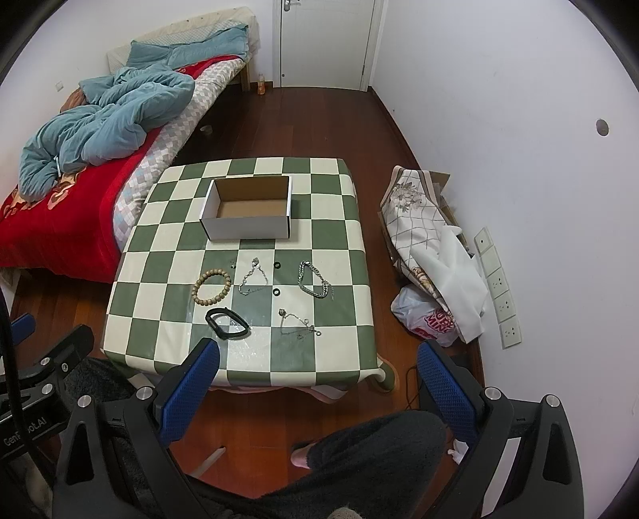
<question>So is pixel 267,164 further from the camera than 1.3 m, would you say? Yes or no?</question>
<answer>no</answer>
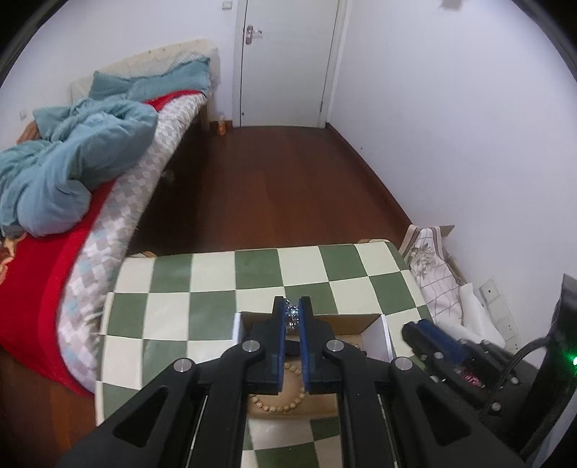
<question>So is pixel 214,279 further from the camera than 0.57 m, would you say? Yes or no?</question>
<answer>no</answer>
